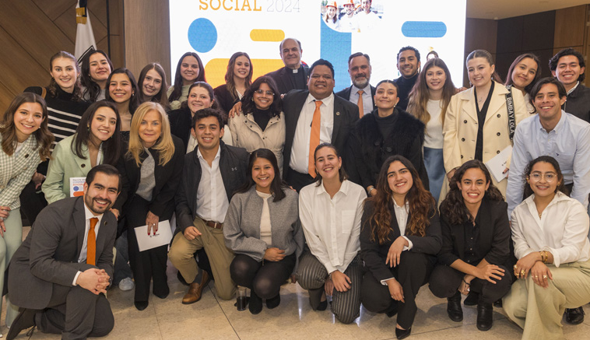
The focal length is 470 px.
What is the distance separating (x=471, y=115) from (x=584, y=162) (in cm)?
80

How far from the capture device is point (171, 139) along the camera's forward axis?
10.8 feet

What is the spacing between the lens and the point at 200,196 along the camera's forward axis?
3.41 meters

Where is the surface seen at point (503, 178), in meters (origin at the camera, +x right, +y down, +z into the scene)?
(1.49, 0.06, 3.34)

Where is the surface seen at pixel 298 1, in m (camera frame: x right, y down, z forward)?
(0.04, -1.80, 4.97)

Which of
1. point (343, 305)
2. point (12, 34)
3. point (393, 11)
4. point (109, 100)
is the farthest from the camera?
point (12, 34)

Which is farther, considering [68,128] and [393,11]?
[393,11]

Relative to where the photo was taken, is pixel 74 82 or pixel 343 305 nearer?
pixel 343 305

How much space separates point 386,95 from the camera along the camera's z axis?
10.7ft

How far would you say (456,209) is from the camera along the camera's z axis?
2902mm

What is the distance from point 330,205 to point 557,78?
1.83 meters

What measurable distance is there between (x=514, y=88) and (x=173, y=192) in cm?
256

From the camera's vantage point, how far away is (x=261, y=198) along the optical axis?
3187mm

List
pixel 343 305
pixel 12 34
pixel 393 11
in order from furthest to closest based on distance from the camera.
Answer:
pixel 12 34 > pixel 393 11 > pixel 343 305

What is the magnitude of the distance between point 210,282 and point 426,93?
220cm

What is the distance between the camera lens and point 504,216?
2.86m

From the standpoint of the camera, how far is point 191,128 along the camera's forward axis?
365cm

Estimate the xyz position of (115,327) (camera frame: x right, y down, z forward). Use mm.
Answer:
(-1090, 959, 2940)

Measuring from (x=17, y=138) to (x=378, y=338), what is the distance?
7.88 ft

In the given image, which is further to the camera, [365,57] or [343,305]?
[365,57]

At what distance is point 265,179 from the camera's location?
10.3 feet

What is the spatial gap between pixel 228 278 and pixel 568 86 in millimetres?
2849

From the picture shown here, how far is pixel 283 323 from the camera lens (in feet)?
9.77
